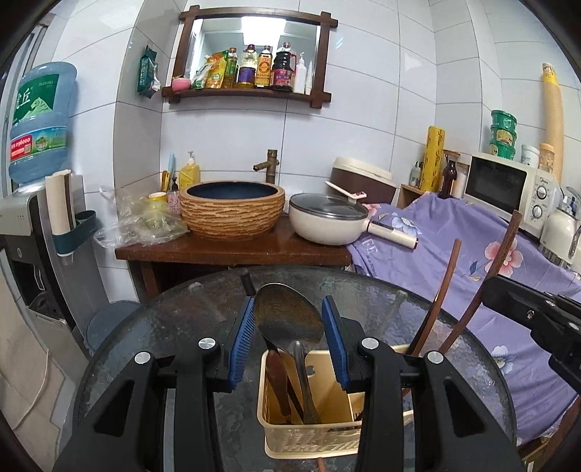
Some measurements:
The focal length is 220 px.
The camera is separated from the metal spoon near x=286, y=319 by 0.12 m.
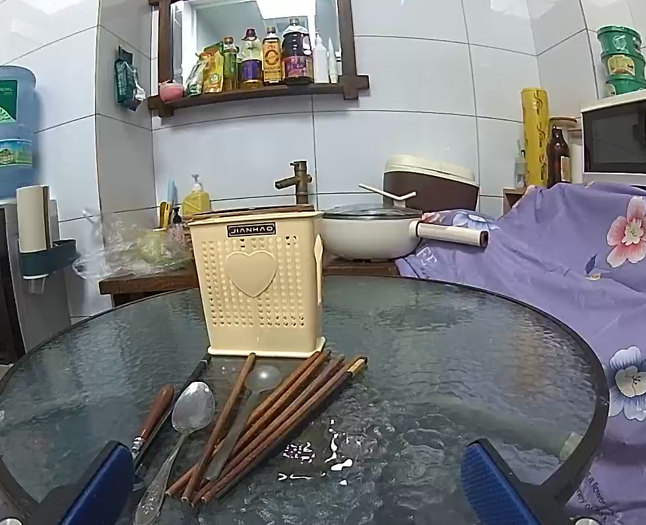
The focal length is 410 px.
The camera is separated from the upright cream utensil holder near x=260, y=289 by 0.43 m.
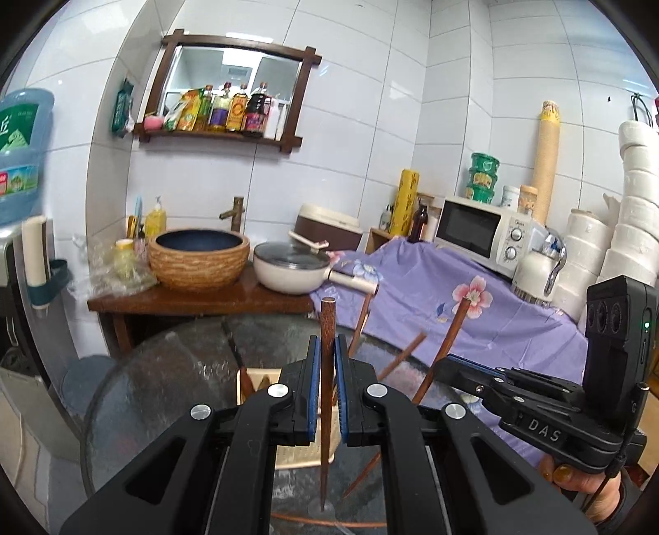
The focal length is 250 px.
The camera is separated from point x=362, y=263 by 0.94 m.
